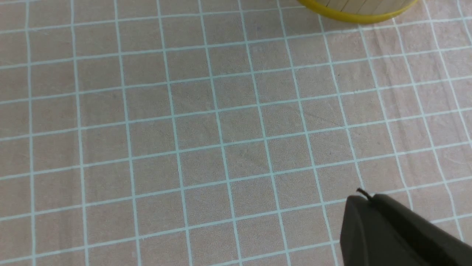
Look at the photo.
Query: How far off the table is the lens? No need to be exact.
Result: 35 cm
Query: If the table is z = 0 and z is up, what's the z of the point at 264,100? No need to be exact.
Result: 0 cm
